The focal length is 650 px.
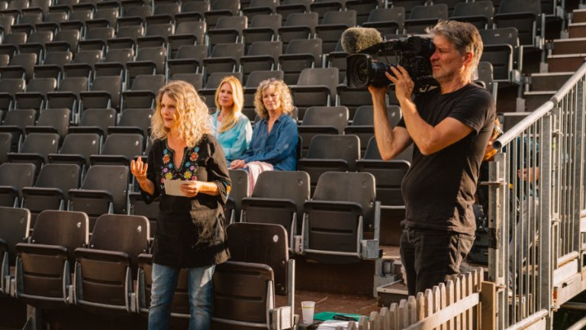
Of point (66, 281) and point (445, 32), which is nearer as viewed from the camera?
point (445, 32)

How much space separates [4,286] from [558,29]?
524 centimetres

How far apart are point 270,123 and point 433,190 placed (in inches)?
103

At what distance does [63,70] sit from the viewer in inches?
292

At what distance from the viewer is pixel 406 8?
7.28 meters

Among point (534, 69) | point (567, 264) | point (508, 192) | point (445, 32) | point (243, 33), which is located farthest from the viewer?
point (243, 33)

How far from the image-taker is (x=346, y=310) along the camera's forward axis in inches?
134

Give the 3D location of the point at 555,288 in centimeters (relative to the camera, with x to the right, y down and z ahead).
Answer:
(126, 59, 313)

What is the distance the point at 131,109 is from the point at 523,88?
3388 millimetres

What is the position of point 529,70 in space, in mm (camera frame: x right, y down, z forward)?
(2138, -850, 5879)

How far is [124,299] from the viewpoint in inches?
129

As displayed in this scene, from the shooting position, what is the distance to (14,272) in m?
4.18

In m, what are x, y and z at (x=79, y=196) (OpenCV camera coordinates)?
(-1.49, 0.22, 4.54)

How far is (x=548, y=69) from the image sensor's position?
5.71 metres

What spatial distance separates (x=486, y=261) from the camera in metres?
3.49

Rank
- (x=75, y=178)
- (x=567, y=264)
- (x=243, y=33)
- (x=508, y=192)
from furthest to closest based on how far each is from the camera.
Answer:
(x=243, y=33) > (x=75, y=178) > (x=567, y=264) > (x=508, y=192)

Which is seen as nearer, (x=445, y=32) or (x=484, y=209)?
(x=445, y=32)

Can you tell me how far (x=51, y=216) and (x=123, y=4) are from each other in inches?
240

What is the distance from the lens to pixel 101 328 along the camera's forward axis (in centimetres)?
368

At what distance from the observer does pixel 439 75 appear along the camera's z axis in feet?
6.74

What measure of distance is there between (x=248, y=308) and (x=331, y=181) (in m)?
1.23

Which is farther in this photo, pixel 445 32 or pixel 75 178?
pixel 75 178

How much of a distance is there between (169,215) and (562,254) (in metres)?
2.03
